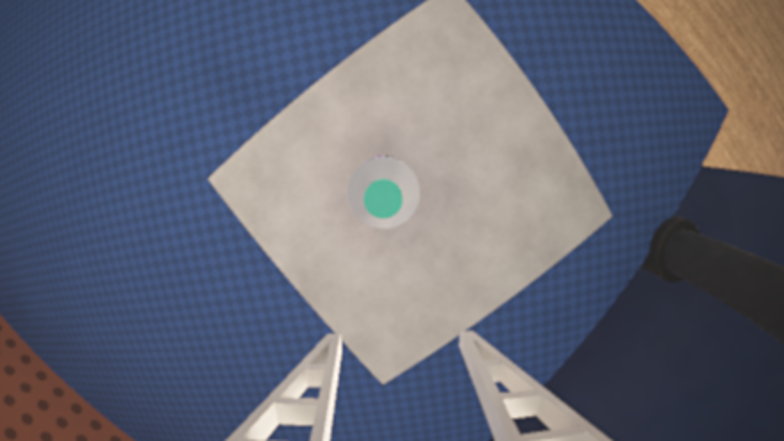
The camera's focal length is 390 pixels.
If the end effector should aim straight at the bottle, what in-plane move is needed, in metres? 0.00 m to the left, 0.03 m up
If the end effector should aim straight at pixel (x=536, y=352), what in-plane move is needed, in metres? 0.21 m to the right, 0.19 m down
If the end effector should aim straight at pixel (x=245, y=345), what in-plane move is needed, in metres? 0.18 m to the left, 0.19 m down
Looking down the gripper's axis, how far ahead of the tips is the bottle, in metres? 0.17 m
